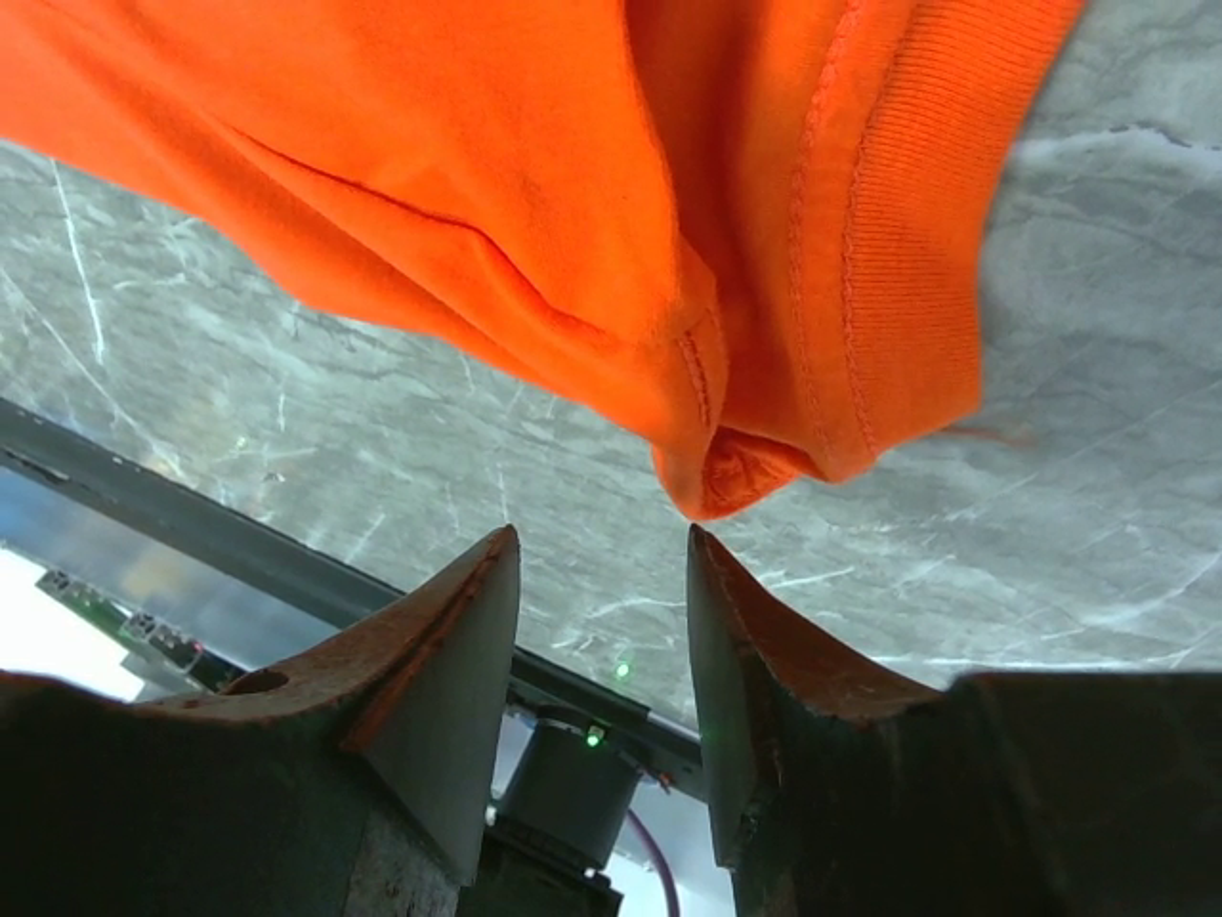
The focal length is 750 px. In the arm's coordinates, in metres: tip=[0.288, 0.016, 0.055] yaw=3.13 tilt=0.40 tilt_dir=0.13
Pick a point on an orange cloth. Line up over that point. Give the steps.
Orange cloth: at (697, 214)
Where the gripper would land: (678, 392)
Error right in the image ≈ 0.004 m
Error up in the image ≈ 0.057 m
Image right, in the arm's axes = (cos(yaw), sin(yaw)) = (cos(3.13), sin(3.13)) = (-1.000, 0.012)
Image up, in the arm's axes = (-sin(yaw), cos(yaw)) = (-0.012, -1.000)
Move = error right × image right + error up × image up = 0.004 × (-1.000, 0.012) + 0.057 × (-0.012, -1.000) = (-0.005, -0.057) m
Goal = tip + move = (0.288, 0.016) + (-0.005, -0.057) = (0.283, -0.041) m
Length of the move = √((-0.005)² + (-0.057)²) = 0.057 m
Lined up to begin with (within 0.02 m)? 0.057 ≥ 0.02, so no
